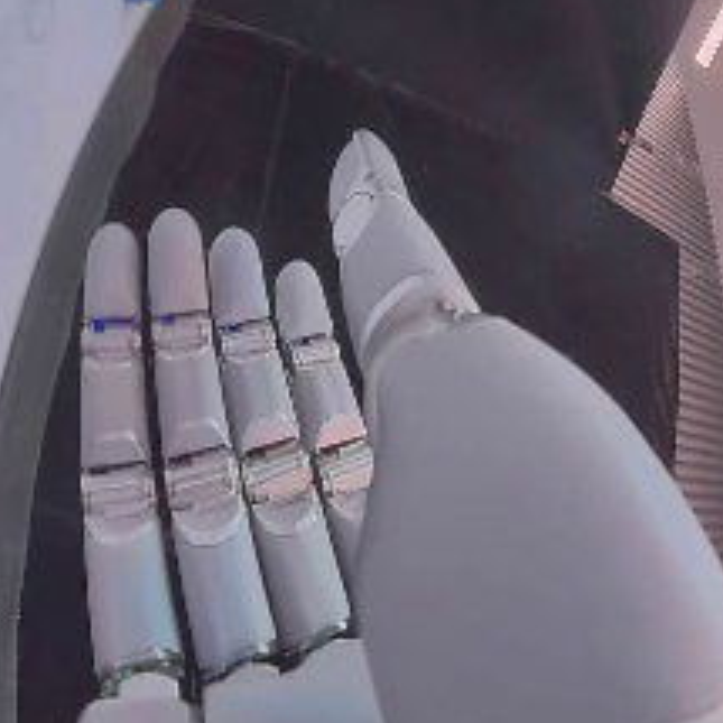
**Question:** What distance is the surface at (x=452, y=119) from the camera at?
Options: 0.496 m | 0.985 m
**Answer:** 0.985 m

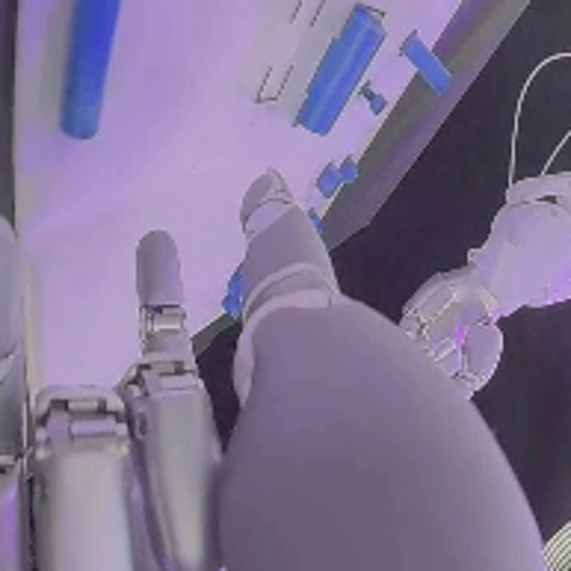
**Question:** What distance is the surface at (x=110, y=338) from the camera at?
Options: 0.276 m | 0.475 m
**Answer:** 0.276 m

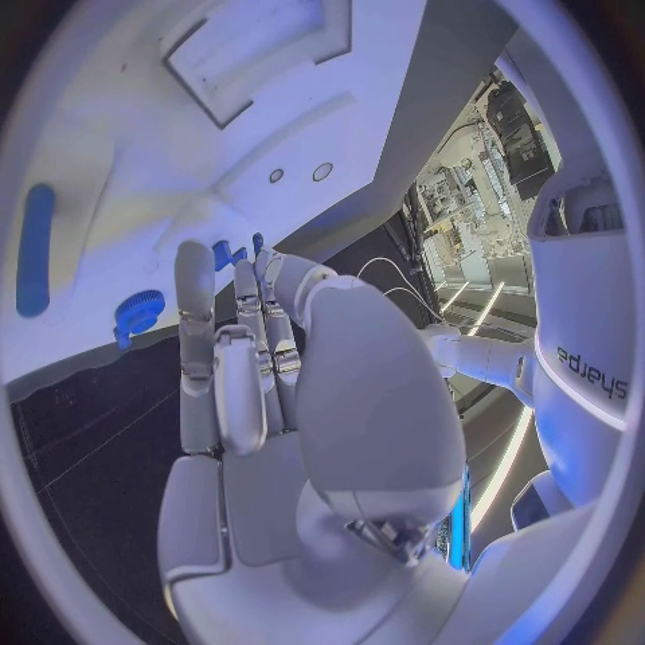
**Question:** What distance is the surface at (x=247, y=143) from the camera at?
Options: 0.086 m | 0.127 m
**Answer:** 0.086 m

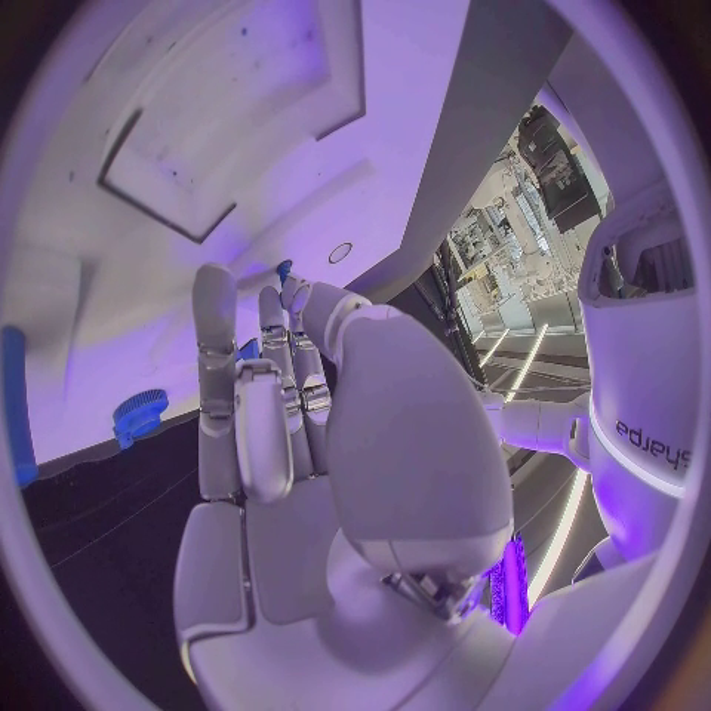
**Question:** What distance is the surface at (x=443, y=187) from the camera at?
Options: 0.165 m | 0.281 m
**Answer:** 0.165 m

